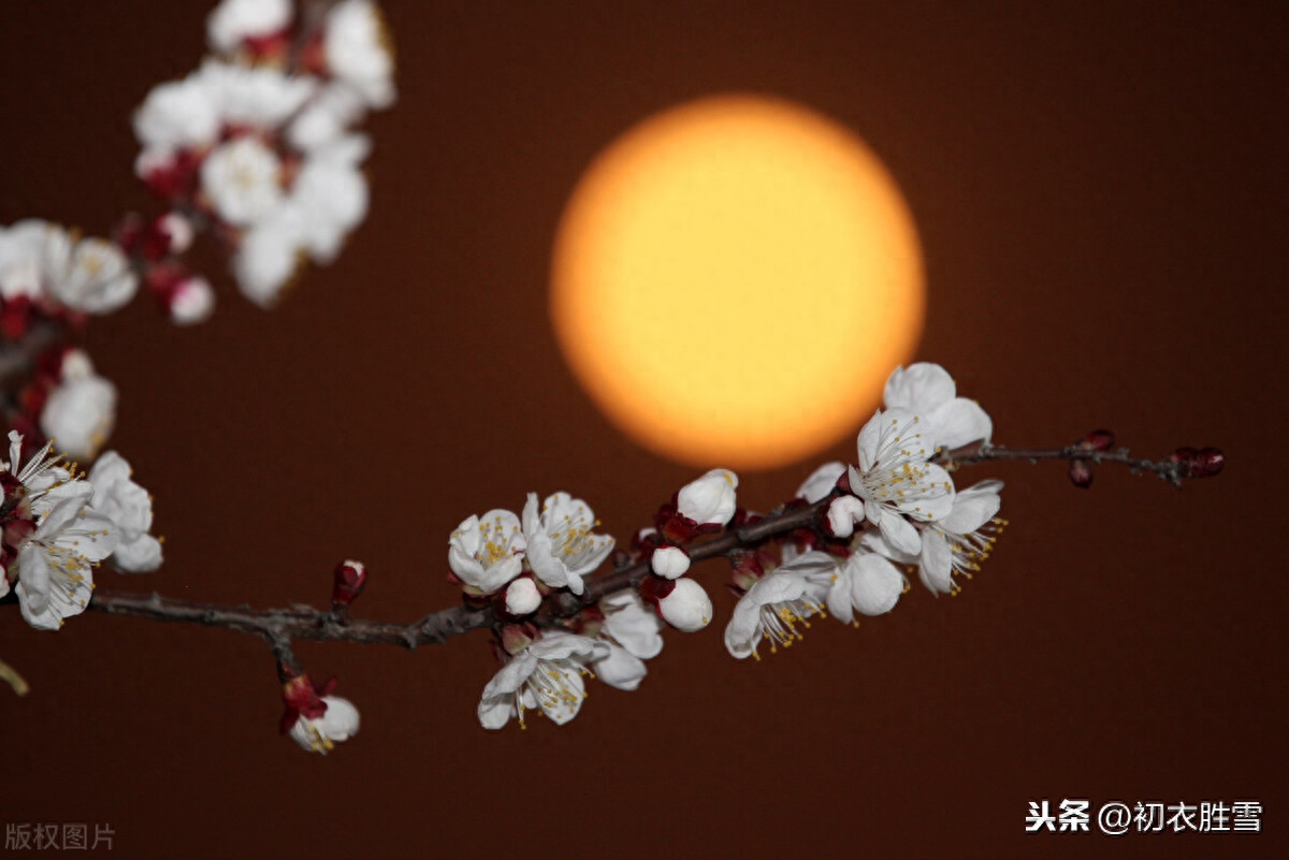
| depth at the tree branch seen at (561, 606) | 263 millimeters. |
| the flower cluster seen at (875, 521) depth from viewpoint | 265 millimeters. |
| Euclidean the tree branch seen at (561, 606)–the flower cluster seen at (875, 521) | 57 millimeters. |
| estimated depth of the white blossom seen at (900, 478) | 268 millimeters. |
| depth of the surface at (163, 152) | 270 millimeters. |
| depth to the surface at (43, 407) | 272 millimeters. |
